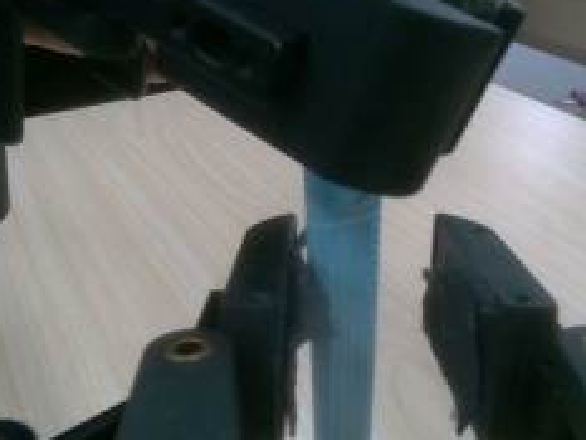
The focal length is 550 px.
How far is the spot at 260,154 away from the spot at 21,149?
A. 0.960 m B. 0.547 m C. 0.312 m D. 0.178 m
D
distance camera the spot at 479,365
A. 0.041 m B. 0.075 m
B
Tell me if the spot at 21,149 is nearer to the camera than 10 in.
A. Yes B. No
B
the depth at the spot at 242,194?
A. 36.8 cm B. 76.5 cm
A
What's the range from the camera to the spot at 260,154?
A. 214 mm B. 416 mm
B
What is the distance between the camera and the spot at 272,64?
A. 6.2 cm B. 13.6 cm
A
